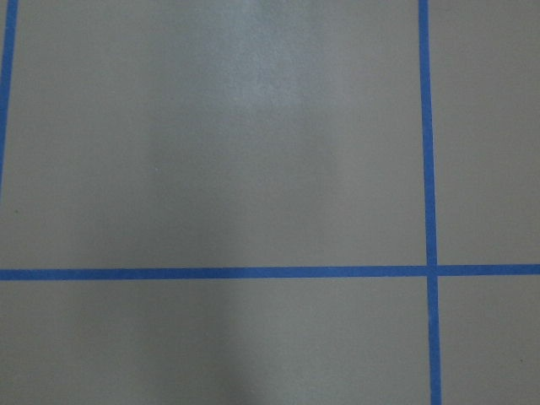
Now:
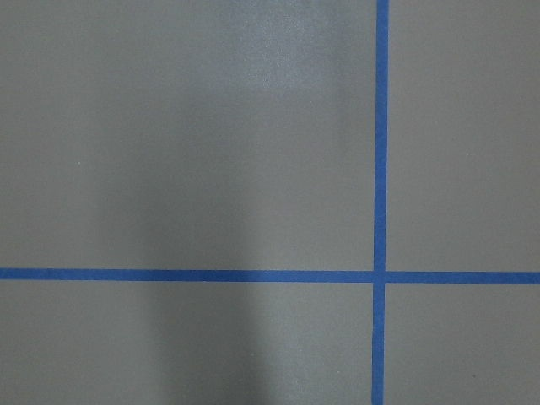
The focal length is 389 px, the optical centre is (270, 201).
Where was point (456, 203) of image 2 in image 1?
[493, 205]
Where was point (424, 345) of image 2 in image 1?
[474, 333]
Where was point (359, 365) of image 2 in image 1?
[417, 354]
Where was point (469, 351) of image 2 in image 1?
[512, 337]
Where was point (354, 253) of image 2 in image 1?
[409, 250]
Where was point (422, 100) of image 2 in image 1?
[460, 118]
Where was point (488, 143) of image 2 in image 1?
[516, 154]
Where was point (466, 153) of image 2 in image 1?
[498, 163]
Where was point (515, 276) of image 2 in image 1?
out of view
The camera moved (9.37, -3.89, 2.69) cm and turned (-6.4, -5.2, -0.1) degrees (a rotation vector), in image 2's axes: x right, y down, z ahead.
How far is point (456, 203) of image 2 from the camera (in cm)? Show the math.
In image 1: (493, 205)
Lens distortion: small
Corrected for the turn = (493, 205) rotated by (6.4, 5.2, 0.1) degrees = (544, 161)
Disparity in x = 544 - 456 = 88 px
Pixels from centre = 544 - 270 = 274 px
Depth = (focal length × move right - pixels from centre × move ahead) / disparity = (389 × 9.37 - 274 × 2.69) / 88 = (3644.93 - 737.06) / 88 = 2907.87 / 88 = 33.0 cm
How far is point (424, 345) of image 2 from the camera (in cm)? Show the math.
In image 1: (474, 333)
Lens distortion: small
Corrected for the turn = (474, 333) rotated by (6.4, 5.2, 0.1) degrees = (514, 292)
Disparity in x = 514 - 424 = 90 px
Pixels from centre = 514 - 270 = 244 px
Depth = (focal length × move right - pixels from centre × move ahead) / disparity = (389 × 9.37 - 244 × 2.69) / 90 = (3644.93 - 656.36) / 90 = 2988.57 / 90 = 33.2 cm
